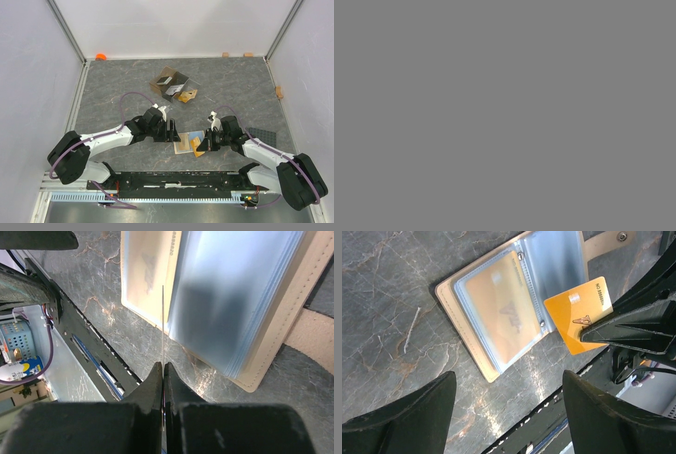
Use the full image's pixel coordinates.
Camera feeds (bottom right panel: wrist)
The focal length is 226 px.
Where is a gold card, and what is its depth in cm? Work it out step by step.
Pixel: (576, 308)
Edges: (558, 329), (612, 306)
Span in the image = sqrt((612 - 558)^2 + (329 - 306)^2) = 59 px
Physical span ≈ 5.3 cm
Distance = focal length * physical span / span in the image = 226 * 5.3 / 59 = 20.3 cm
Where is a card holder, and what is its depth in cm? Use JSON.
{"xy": [555, 261], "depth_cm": 20.7}
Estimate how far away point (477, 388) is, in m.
0.21
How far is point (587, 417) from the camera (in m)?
0.10
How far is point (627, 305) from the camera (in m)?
0.20
